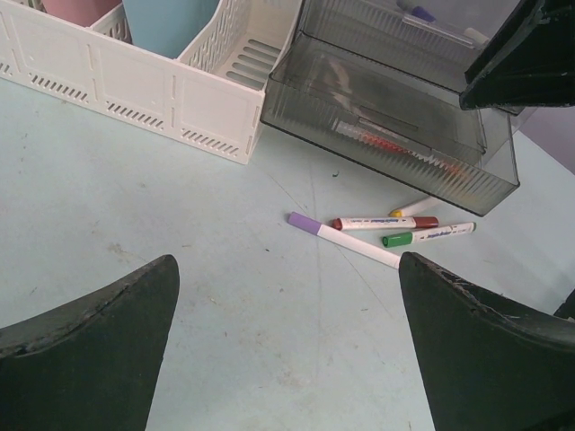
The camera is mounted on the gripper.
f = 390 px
Input: Report the depth value at the spot at pixel <512, 113>.
Output: 15.5 in
Input: depth from camera for the spot at pixel <374, 209>
Output: 16.4 in
Input: How far is the spot at pixel <561, 253> from me, looking through this camera?
Output: 17.8 in
Input: Depth reading at the spot at pixel <107, 75>?
Output: 14.3 in
